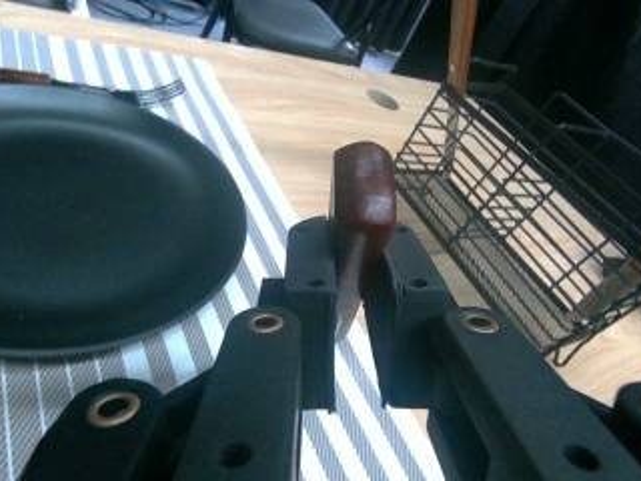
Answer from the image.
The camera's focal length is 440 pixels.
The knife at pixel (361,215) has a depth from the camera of 3.2 inches.
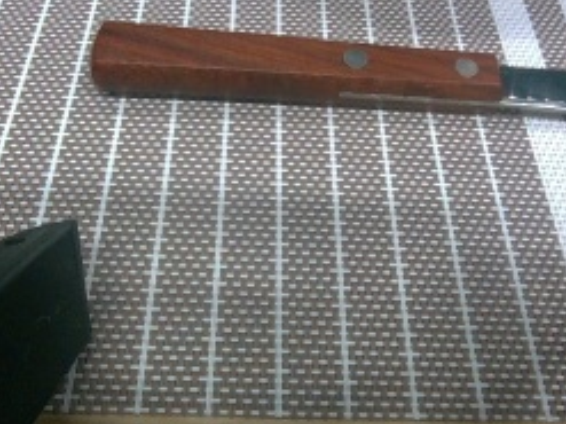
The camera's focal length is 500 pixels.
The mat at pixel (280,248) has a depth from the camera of 4.2 inches.
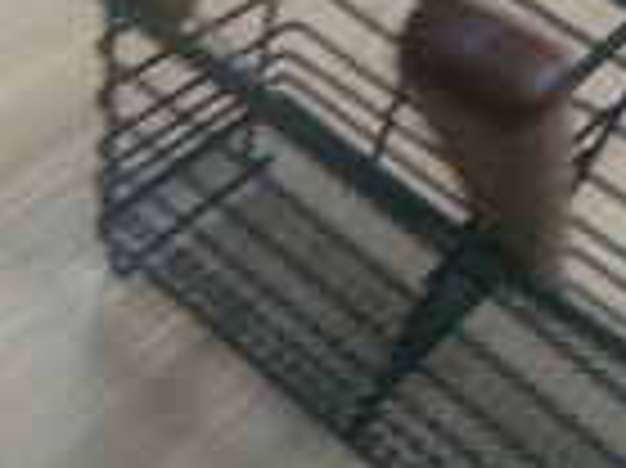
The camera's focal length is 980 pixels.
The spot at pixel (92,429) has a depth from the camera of 10.6 inches.
